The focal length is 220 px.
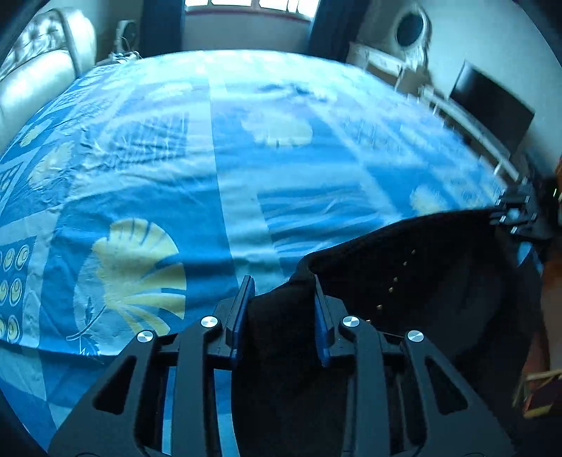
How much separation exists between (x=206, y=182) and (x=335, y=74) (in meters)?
0.866

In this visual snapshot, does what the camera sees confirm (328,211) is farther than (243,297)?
Yes

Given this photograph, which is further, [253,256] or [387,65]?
[387,65]

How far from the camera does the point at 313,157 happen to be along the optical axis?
12.26 inches

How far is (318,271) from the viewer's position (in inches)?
6.05

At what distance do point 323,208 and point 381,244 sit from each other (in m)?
0.095

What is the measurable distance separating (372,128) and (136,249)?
0.503 metres

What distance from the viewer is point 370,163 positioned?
0.334 m

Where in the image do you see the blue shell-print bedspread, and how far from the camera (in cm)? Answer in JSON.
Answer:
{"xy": [176, 176], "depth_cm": 24.7}

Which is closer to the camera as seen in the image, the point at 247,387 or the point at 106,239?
the point at 247,387

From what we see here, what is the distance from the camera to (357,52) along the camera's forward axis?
1993 millimetres

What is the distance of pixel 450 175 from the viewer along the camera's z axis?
39.4 centimetres

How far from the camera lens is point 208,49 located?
1778 millimetres

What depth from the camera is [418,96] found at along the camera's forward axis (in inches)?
62.84

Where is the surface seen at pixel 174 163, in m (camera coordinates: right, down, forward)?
(-0.146, -0.087, 0.261)

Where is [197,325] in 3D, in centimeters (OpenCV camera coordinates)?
(-3.2, 3.8, 7.3)

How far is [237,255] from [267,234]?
1.50 inches

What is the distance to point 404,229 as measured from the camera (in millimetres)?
179
